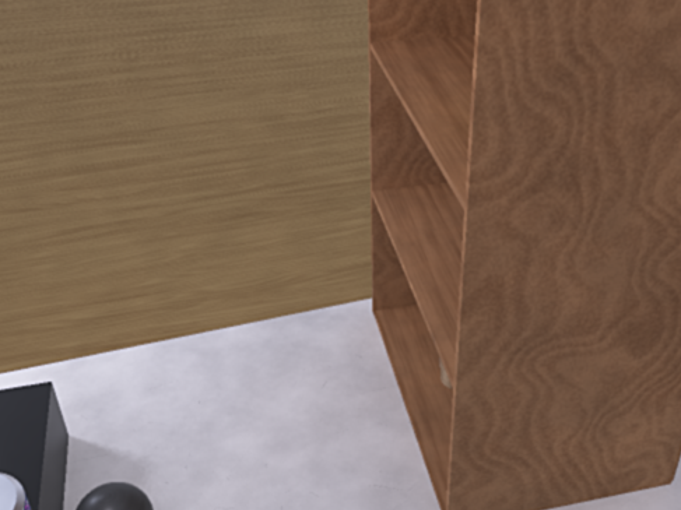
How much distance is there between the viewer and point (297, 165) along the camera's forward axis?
101.19 inches

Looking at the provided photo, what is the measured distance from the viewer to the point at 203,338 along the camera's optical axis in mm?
845

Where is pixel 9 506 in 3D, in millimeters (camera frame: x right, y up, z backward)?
(-202, -154, -529)

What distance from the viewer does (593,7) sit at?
0.419 metres

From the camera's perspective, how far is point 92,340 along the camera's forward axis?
191.3 centimetres

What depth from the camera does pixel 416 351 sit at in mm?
808

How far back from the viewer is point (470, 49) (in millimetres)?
685

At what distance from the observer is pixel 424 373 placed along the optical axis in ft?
2.561

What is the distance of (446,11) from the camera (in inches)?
27.46

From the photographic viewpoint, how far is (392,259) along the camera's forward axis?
2.725ft
